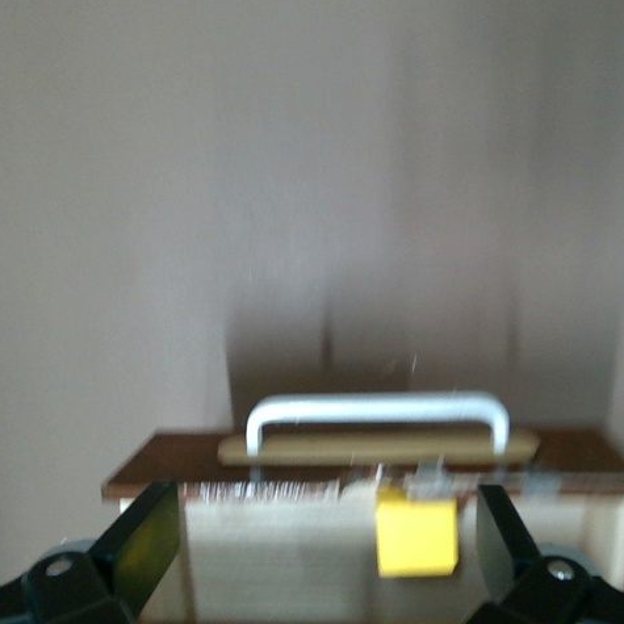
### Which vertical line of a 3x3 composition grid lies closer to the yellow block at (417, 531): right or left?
right

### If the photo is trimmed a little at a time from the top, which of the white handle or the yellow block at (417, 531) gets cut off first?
the white handle

